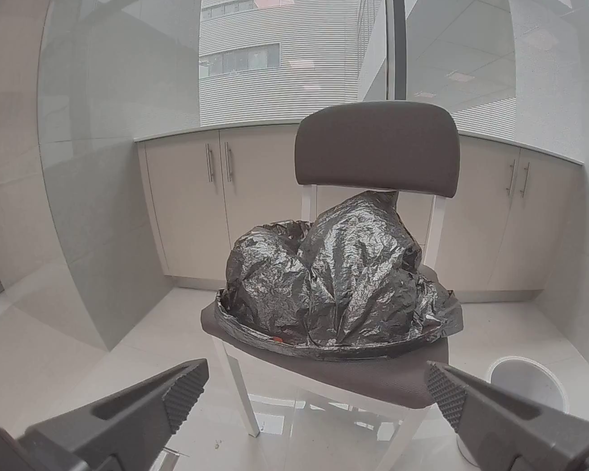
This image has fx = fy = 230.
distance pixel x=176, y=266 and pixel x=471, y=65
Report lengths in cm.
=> About 194.3 cm.
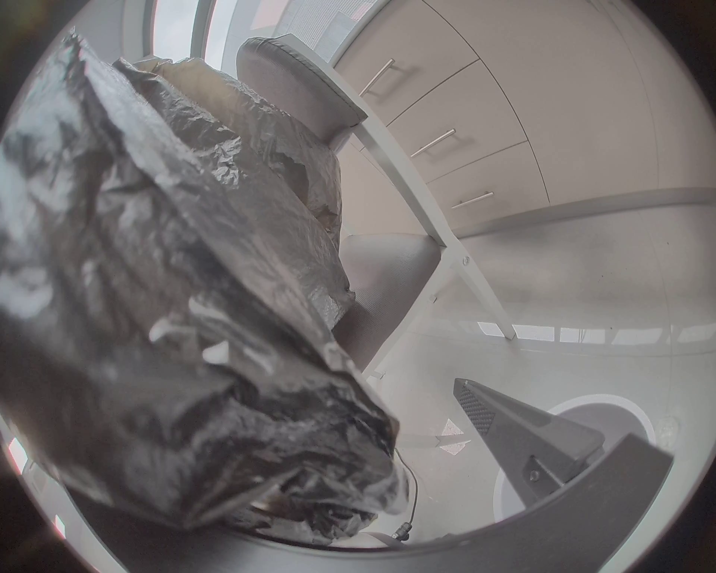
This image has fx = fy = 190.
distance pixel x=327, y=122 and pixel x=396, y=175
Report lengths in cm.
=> About 10.2 cm.
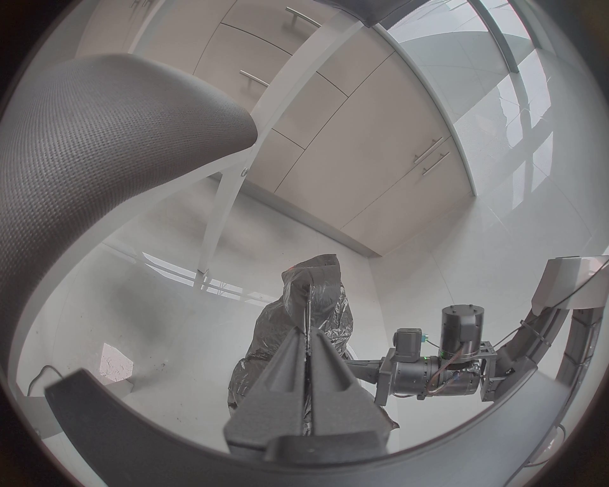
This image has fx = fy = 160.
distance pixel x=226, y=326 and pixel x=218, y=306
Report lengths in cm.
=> About 5.9 cm.
